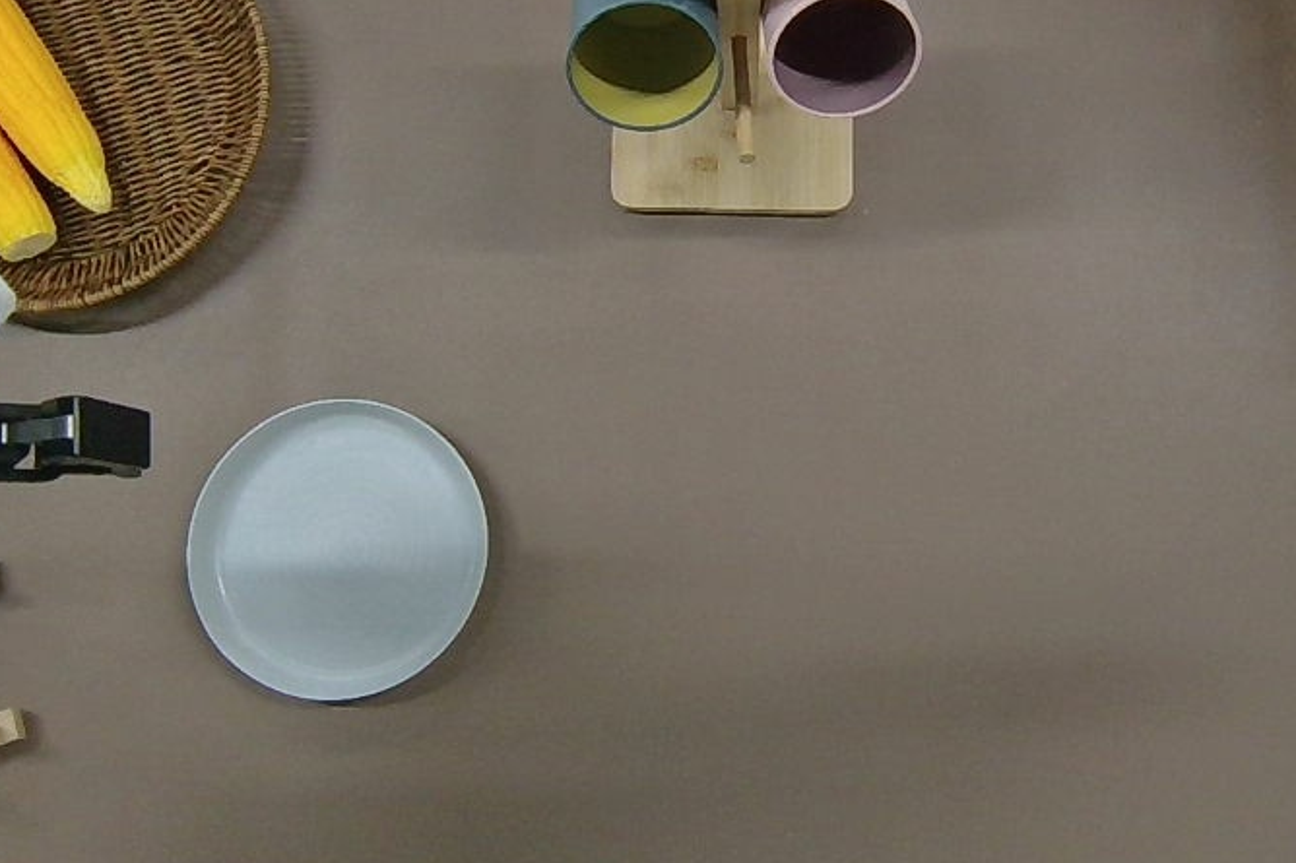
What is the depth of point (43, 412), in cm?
62.4
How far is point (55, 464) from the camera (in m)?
0.62
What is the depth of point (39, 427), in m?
0.59
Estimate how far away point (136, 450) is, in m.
0.64
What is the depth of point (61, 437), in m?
0.59
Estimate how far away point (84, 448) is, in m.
0.59
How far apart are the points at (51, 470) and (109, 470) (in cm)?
2.7
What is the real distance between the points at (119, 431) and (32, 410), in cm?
4.1
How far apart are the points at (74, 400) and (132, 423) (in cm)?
4.5
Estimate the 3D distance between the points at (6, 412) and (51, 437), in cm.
2.2
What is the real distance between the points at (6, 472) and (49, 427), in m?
0.04
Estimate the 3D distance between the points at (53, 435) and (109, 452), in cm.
2.7
